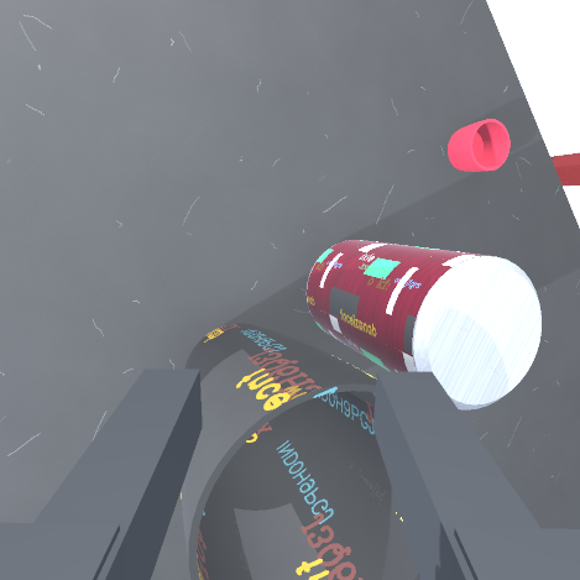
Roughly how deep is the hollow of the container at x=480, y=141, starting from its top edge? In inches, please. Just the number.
0.8
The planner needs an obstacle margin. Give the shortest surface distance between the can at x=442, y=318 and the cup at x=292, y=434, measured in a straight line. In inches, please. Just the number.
0.5
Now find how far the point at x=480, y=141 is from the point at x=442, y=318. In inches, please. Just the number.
7.5
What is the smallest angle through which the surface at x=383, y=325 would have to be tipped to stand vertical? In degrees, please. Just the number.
0
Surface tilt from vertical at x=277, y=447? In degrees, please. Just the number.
8
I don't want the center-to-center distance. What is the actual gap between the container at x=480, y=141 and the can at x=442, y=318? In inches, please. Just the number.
3.1
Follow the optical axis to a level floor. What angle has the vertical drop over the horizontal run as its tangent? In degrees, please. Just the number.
68
